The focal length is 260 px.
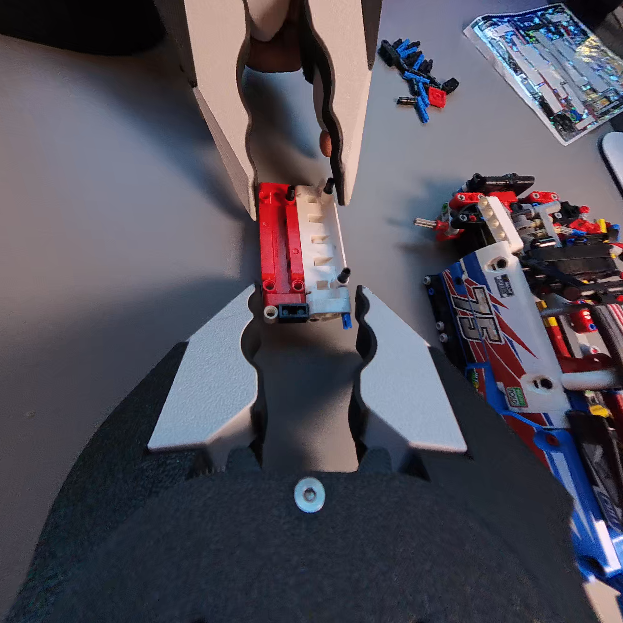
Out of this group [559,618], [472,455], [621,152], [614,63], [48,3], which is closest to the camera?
[559,618]

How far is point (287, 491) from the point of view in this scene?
0.050 meters

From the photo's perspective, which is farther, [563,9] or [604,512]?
[563,9]

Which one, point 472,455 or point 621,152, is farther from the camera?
point 621,152

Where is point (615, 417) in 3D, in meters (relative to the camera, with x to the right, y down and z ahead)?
(0.137, 0.048, 0.118)

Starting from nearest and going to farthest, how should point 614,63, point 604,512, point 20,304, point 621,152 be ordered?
point 604,512 < point 20,304 < point 621,152 < point 614,63

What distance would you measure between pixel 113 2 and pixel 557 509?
0.379 meters

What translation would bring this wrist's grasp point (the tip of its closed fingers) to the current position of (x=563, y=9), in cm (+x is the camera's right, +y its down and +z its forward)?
(31.6, -36.5, 17.5)

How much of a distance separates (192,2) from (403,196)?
156 mm

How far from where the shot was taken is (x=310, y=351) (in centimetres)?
15.5

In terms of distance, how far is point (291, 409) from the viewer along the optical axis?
0.144 m

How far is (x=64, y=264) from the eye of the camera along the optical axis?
14.3 cm

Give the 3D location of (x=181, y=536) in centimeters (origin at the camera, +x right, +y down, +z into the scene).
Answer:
(-2.2, 3.8, 4.4)

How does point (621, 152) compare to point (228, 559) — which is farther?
point (621, 152)

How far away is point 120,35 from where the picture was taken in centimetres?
18.0

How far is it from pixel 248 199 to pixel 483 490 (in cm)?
15.5

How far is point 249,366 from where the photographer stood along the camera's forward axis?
83 millimetres

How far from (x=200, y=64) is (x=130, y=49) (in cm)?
12.9

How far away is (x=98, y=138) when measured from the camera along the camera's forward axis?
0.546ft

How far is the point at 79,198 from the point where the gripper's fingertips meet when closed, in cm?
14.6

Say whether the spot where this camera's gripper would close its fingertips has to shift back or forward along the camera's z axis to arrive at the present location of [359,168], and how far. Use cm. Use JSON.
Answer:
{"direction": "forward", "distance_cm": 4.7}

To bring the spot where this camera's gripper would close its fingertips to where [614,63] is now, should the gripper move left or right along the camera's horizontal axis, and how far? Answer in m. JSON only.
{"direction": "right", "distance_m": 0.363}

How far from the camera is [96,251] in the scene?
0.147 m

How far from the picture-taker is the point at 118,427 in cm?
6.5

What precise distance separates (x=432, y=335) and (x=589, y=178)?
244 millimetres

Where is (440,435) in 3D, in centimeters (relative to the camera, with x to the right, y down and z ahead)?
(3.1, 3.0, 6.4)

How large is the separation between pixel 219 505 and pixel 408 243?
0.612 ft
